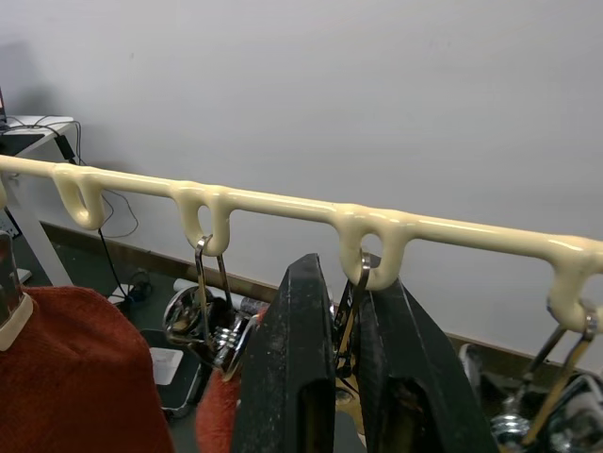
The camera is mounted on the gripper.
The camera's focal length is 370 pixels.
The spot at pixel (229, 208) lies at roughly 9.0 cm from the camera.
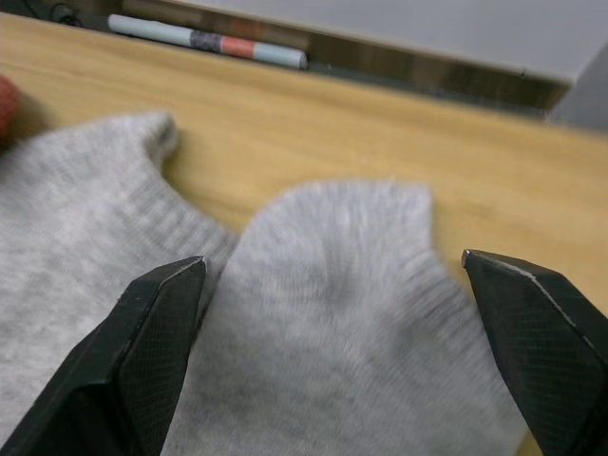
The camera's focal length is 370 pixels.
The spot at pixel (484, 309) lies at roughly 9.1 cm from the camera.
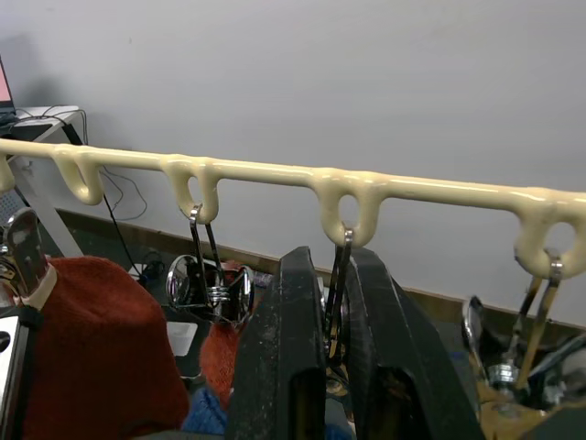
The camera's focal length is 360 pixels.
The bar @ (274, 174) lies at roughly 9.8 cm from the camera.
